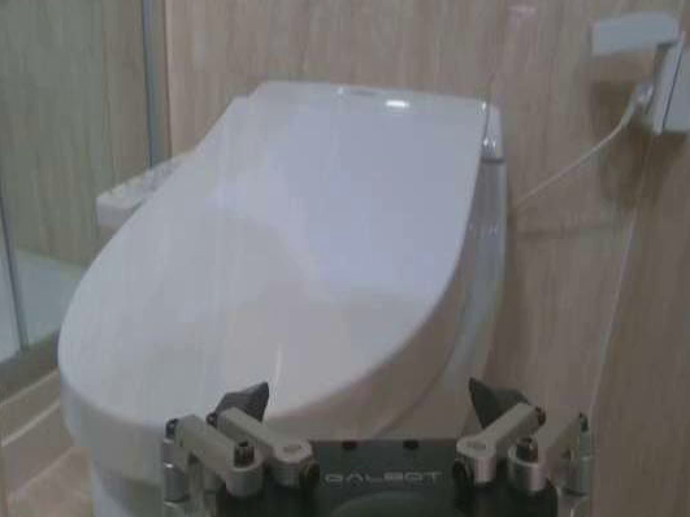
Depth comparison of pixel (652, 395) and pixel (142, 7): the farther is pixel (142, 7).
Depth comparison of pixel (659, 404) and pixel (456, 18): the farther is pixel (456, 18).
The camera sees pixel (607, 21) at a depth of 64 centimetres.
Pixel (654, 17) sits 62 centimetres from the camera.
